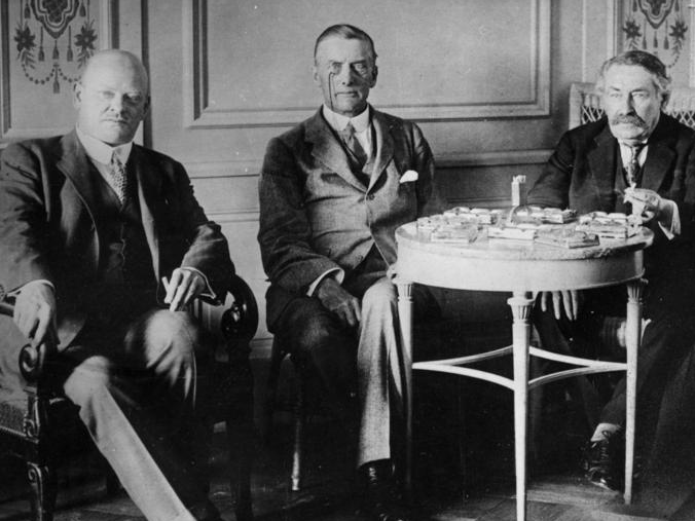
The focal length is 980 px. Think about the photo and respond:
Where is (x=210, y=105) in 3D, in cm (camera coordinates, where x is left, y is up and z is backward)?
(37, 42, -270)

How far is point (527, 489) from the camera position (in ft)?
8.07

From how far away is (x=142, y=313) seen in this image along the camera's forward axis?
7.54ft

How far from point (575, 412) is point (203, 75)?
4.94 ft

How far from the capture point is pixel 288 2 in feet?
8.89

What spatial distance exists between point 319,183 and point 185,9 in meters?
0.57

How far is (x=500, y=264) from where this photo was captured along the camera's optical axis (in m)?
2.19

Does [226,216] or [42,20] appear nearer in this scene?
[42,20]

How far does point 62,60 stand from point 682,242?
67.2 inches

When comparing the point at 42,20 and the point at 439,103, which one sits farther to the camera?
the point at 439,103

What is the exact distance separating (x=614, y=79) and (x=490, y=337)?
0.86 meters

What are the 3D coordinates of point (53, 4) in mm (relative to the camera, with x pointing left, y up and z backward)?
(694, 605, -2344)

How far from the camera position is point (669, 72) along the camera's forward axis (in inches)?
115

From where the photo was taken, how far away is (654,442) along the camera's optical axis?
2.68 meters

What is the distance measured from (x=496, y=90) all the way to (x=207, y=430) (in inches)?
53.6

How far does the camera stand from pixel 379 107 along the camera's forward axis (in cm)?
292

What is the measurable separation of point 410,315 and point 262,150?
2.38ft

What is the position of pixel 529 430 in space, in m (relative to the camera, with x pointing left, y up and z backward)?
(-0.53, -0.49, -2.83)

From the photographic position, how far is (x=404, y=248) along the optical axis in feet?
7.77

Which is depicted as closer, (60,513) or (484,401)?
(60,513)

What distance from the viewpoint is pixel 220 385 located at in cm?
230
